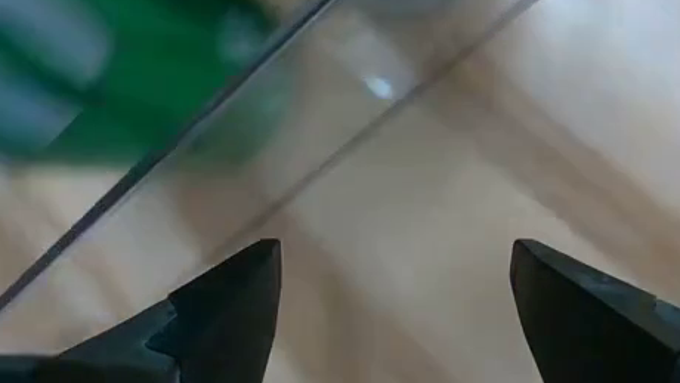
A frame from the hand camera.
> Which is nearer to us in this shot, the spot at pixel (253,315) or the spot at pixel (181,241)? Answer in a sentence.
The nearer to the camera, of the spot at pixel (253,315) and the spot at pixel (181,241), is the spot at pixel (253,315).
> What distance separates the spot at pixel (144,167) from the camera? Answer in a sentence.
The distance between the lens and the spot at pixel (144,167) is 186 millimetres.
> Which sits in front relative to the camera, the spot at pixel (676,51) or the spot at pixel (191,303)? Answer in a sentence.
From the camera's viewpoint, the closer of the spot at pixel (676,51) and the spot at pixel (191,303) is the spot at pixel (191,303).
